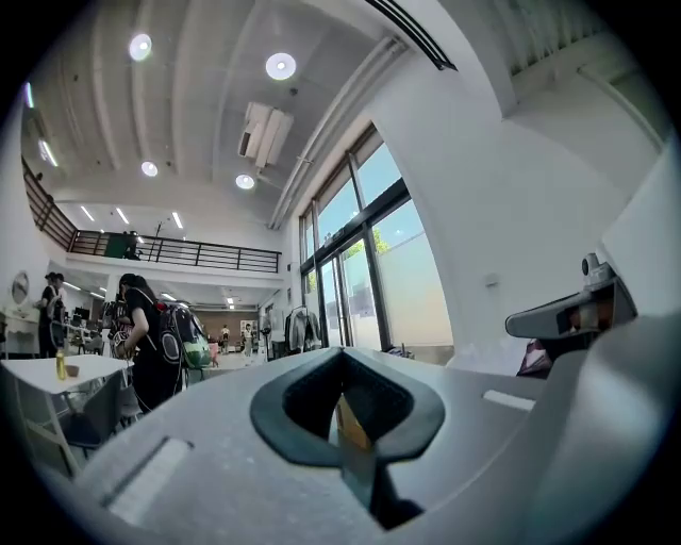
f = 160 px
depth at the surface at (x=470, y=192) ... 0.968 m
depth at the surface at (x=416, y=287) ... 1.633 m
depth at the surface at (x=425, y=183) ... 1.293 m
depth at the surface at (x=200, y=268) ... 3.057 m
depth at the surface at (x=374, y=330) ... 2.086 m
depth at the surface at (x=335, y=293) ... 2.811 m
